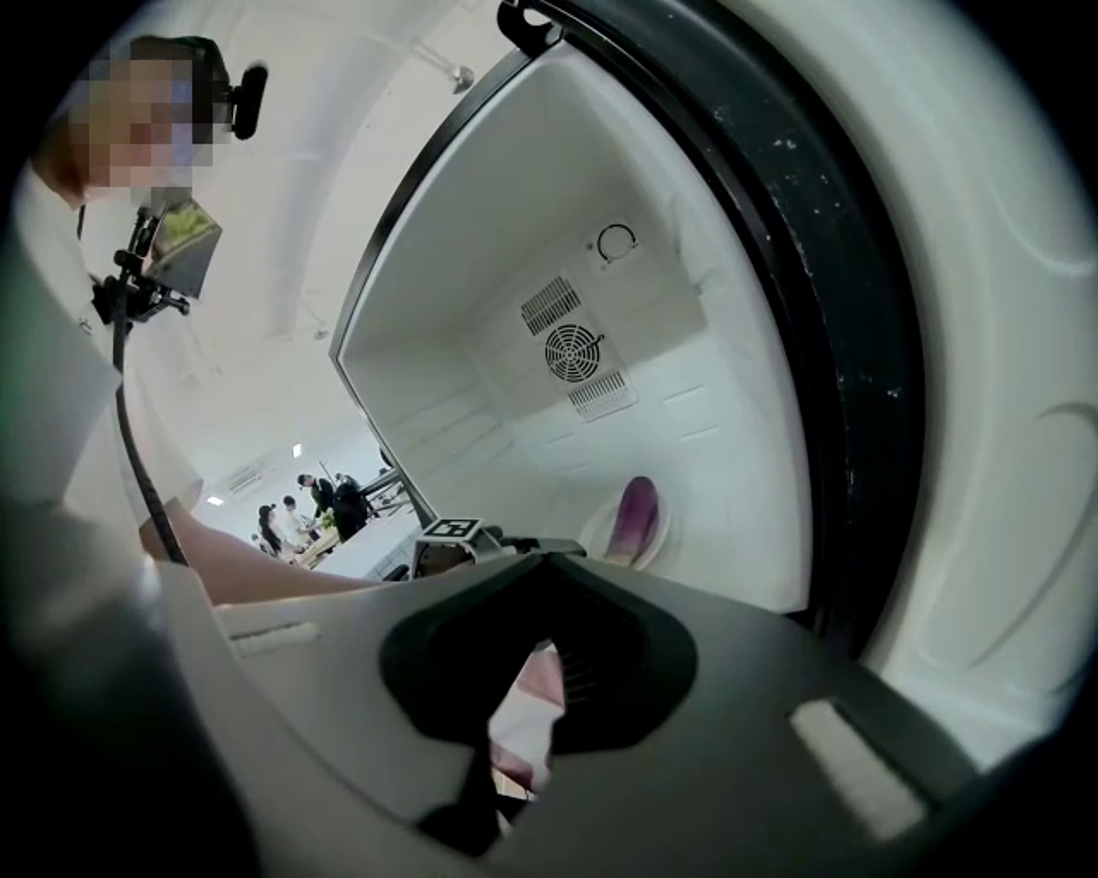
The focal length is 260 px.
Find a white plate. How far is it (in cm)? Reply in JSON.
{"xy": [596, 535], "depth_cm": 38.7}
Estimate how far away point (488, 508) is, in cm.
40.0
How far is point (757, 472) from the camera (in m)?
0.27
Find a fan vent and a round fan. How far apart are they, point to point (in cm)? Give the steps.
Fan vent: at (555, 300), depth ≈ 34.5 cm
Round fan: at (570, 345), depth ≈ 36.5 cm
Gap in the image plane ≈ 6.5 cm
Depth gap = 36.5 − 34.5 = 2.0 cm
Straight-line distance = √(gap in the image plane² + depth gap²) = √(6.5² + 2.0²) = 6.8 cm
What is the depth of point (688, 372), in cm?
30.9
